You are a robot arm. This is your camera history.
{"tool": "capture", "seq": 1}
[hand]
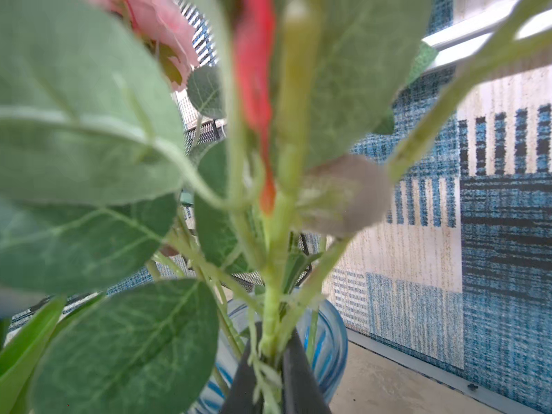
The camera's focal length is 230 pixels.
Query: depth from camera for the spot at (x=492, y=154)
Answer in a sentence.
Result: The camera's distance to the spot at (x=492, y=154) comes out to 25.6 cm.
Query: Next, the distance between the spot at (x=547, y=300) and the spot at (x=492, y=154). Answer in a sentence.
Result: The actual distance between the spot at (x=547, y=300) and the spot at (x=492, y=154) is close to 16.0 cm.
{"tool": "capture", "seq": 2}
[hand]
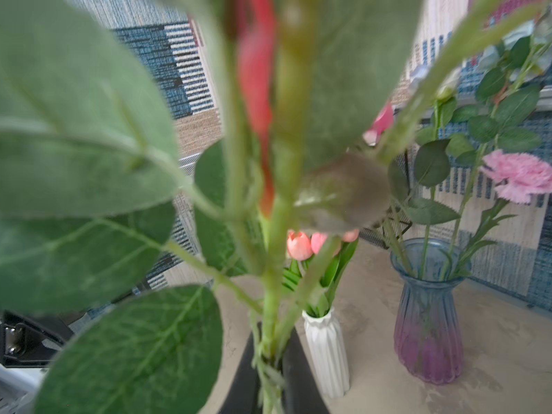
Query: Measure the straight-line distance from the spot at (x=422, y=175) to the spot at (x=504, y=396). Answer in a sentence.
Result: The Euclidean distance from the spot at (x=422, y=175) to the spot at (x=504, y=396) measures 37.9 cm.
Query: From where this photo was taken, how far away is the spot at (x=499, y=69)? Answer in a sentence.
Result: From the look of it, the spot at (x=499, y=69) is 30.8 cm from the camera.
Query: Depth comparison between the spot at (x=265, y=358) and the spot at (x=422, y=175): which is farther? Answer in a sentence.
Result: Comparing the spot at (x=422, y=175) and the spot at (x=265, y=358), the more distant object is the spot at (x=422, y=175).
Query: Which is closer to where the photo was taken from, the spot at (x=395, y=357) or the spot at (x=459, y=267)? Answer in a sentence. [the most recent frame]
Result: Looking at the spot at (x=395, y=357) and the spot at (x=459, y=267), what sits nearer the lens is the spot at (x=459, y=267).
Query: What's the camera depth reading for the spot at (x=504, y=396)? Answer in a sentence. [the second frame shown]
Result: The image puts the spot at (x=504, y=396) at a depth of 37.6 cm.
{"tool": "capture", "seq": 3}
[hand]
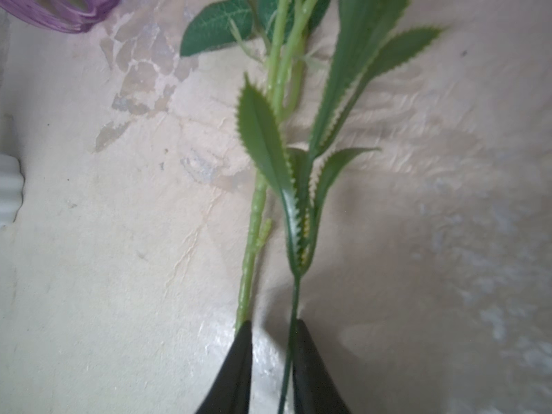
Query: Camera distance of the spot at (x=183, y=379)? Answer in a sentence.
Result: From where the picture was taken, the spot at (x=183, y=379) is about 12.2 cm away.
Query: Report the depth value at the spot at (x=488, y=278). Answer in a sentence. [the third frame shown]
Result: From where the picture was taken, the spot at (x=488, y=278) is about 8.1 cm away.
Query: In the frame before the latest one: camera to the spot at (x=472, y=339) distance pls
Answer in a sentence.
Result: From the lens, the spot at (x=472, y=339) is about 45.4 cm away.
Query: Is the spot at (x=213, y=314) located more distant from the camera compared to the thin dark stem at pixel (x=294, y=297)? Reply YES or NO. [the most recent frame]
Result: YES
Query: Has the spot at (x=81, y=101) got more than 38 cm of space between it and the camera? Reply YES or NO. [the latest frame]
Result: NO
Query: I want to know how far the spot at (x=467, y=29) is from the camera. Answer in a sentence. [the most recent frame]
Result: The estimated depth of the spot at (x=467, y=29) from the camera is 8.6 cm.
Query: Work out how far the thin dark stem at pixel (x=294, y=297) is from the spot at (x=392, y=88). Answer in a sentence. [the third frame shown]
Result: The straight-line distance between the thin dark stem at pixel (x=294, y=297) and the spot at (x=392, y=88) is 8.7 cm.
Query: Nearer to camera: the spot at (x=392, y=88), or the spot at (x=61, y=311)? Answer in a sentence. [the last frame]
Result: Measured from the camera, the closer of the spot at (x=392, y=88) and the spot at (x=61, y=311) is the spot at (x=392, y=88).
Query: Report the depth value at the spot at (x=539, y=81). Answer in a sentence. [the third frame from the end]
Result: Looking through the camera, the spot at (x=539, y=81) is about 21.9 cm away.
